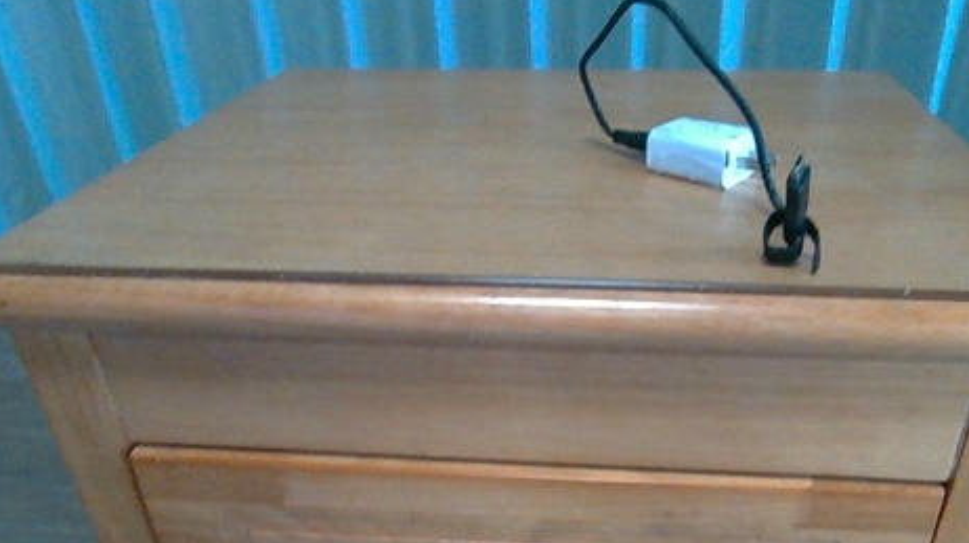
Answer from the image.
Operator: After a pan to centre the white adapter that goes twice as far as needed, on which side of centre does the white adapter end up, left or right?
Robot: Left.
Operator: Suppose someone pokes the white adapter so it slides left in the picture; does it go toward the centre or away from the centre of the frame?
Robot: Toward the centre.
